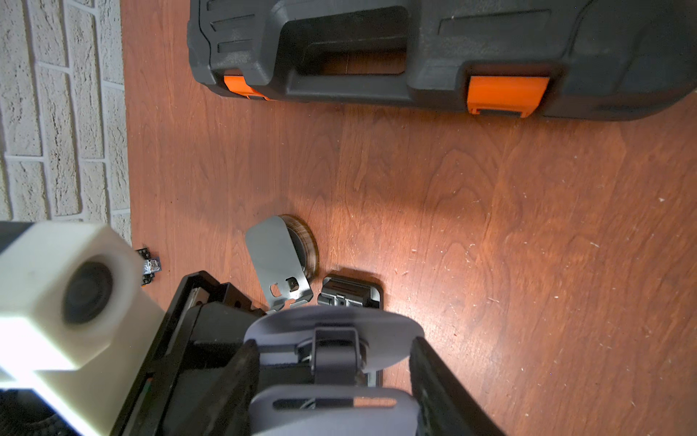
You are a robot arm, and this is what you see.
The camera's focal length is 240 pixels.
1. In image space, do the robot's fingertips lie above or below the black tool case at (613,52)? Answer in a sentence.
The robot's fingertips appear below the black tool case at (613,52) in the picture.
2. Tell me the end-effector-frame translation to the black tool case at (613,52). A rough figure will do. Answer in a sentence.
To bring the fingertips to the black tool case at (613,52), the gripper must move 11 centimetres to the right, 10 centimetres up and 6 centimetres forward.
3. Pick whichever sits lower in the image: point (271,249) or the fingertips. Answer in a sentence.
The fingertips are lower in the image.
